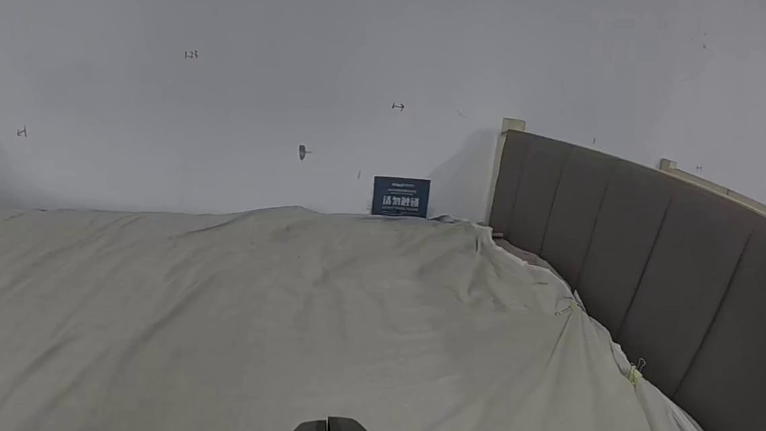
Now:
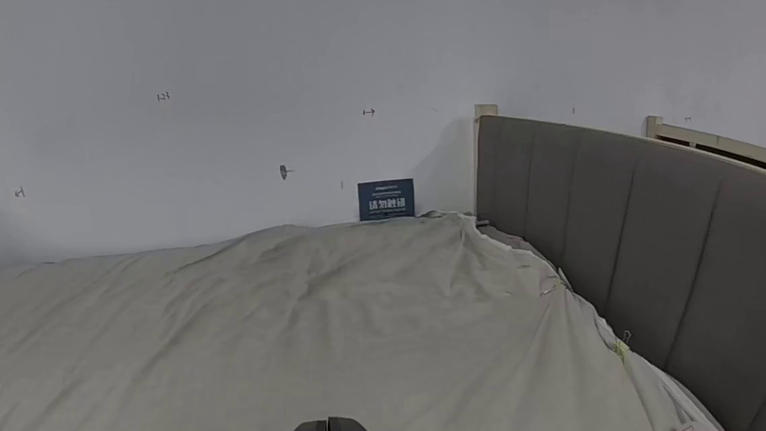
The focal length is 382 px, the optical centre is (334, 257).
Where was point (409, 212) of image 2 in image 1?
[421, 213]
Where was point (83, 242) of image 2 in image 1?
[81, 194]
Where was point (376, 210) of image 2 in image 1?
[389, 206]
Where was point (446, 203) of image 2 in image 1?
[459, 210]
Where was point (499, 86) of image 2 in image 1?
[528, 104]
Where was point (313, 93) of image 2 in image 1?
[346, 78]
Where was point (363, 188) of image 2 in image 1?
[379, 181]
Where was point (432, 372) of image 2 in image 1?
[453, 376]
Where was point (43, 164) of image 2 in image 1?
[52, 107]
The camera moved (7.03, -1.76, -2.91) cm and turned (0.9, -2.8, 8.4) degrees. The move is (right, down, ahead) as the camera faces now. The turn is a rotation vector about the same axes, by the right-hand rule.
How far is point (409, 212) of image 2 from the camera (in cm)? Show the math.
Same point in image 1: (421, 213)
Lens distortion: small
Corrected for the turn = (421, 213) rotated by (-0.9, 2.8, -8.4) degrees = (434, 205)
Disparity in x = 434 − 409 = 25 px
Pixels from centre = 434 − 334 = 100 px
Depth = (focal length × move right − pixels from centre × move ahead) ÷ disparity = (382 × 7.03 − 100 × (-2.91)) ÷ 25 = (2685.46 − (-291)) ÷ 25 = 2976.46 ÷ 25 = 119.1 cm
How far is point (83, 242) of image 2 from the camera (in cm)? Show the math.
Same point in image 1: (81, 194)
Lens distortion: too large to triangulate
Estimated depth ≈ 115.2 cm
